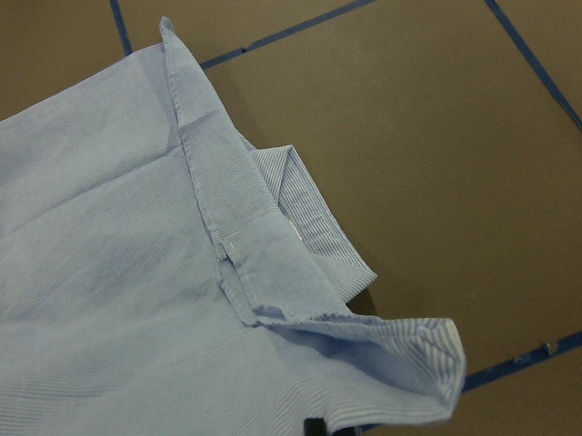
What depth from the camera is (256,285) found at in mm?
335

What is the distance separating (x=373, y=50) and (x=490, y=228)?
0.225 metres

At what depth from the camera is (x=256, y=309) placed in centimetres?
32.7

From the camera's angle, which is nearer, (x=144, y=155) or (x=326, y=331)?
(x=326, y=331)

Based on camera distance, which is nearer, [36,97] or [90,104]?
[90,104]

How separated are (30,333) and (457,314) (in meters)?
0.357

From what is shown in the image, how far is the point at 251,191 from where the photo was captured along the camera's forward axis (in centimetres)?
37.8

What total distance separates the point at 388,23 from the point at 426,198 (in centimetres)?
21.0

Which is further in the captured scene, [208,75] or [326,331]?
[208,75]

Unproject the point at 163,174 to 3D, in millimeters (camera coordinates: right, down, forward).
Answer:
(-125, -40, 407)

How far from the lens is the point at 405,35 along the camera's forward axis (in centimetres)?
45.5

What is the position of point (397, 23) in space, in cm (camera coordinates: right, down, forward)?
(11.6, -21.3, 46.2)

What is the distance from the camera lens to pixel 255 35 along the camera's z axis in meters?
0.484

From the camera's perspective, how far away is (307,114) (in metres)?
0.437

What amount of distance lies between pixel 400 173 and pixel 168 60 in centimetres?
27.4

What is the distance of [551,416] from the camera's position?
32.0 centimetres

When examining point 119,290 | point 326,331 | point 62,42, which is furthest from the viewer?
point 62,42

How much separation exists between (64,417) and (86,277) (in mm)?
117

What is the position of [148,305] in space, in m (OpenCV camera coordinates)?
(-0.119, 0.074, 0.349)

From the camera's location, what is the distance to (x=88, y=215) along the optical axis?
1.322 feet

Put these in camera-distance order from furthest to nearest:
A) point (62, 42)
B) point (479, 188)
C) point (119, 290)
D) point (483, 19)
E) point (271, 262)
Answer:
point (62, 42) → point (483, 19) → point (479, 188) → point (119, 290) → point (271, 262)

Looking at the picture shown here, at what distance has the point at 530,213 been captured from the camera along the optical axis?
374 millimetres

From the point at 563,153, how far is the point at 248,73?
1.068 feet
